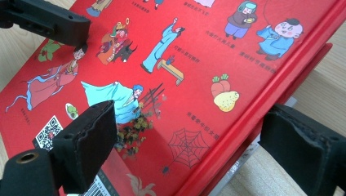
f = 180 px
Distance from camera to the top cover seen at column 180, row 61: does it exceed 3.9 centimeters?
Yes.
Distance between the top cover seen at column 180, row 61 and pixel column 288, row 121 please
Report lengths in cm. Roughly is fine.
Roughly 5 centimeters.
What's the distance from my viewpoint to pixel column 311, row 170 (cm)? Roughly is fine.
Roughly 6 centimeters.
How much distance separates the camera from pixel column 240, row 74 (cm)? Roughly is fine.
Roughly 8 centimeters.
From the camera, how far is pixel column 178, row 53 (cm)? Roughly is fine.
Roughly 9 centimeters.
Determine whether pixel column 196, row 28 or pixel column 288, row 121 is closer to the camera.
Pixel column 288, row 121.
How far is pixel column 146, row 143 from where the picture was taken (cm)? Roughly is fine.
Roughly 8 centimeters.
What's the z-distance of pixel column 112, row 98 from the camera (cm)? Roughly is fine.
Roughly 10 centimeters.
